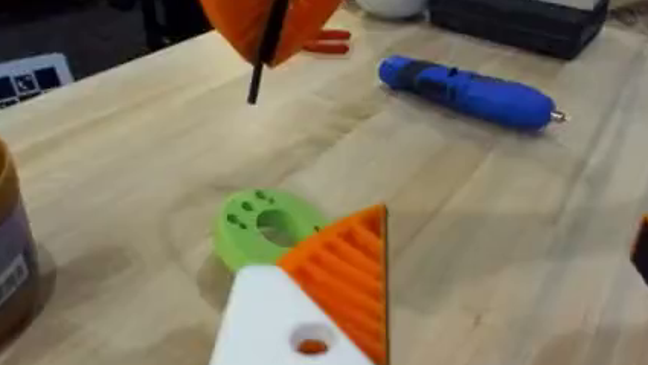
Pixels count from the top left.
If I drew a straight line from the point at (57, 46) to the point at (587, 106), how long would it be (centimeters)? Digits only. 315.3
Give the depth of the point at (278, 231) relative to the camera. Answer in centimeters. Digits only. 43.5
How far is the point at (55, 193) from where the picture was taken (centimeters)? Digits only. 49.5
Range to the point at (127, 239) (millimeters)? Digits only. 444
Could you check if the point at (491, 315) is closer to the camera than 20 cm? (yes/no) no
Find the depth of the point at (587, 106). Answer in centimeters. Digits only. 64.1
